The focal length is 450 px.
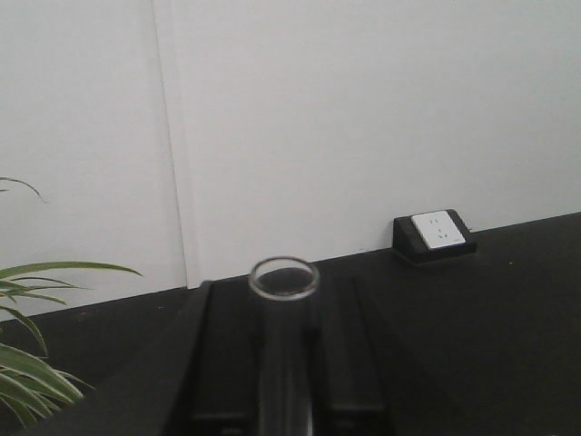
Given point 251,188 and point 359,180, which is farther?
point 359,180

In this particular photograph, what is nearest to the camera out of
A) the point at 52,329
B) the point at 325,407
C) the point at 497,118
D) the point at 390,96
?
the point at 325,407

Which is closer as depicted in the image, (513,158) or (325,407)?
(325,407)

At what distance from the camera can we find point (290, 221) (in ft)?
2.872

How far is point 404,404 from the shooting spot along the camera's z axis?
0.235ft

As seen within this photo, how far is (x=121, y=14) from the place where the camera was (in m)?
0.679

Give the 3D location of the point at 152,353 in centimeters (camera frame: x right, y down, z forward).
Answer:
(-2.4, 2.9, 8.5)

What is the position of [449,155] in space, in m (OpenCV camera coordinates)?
(0.355, -0.090, 0.944)

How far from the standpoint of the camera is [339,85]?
822 millimetres

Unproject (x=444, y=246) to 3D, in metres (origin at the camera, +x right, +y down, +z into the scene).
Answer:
(0.328, 0.095, 0.901)

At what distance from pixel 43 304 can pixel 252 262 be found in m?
0.372

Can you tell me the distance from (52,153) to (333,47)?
50.1 cm

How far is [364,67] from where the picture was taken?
827 mm

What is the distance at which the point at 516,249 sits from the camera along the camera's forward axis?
3.074 ft

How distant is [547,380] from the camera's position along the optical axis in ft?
1.907

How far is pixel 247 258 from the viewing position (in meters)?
0.870

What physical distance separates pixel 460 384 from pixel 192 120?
0.560 meters

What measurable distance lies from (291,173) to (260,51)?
226mm

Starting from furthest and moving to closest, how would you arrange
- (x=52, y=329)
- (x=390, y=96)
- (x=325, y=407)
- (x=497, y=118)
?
(x=497, y=118)
(x=390, y=96)
(x=52, y=329)
(x=325, y=407)

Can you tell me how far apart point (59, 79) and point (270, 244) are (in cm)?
45.7

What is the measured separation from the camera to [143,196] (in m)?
0.770

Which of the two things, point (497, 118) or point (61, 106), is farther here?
point (497, 118)

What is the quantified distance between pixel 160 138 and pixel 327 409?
28.31 inches
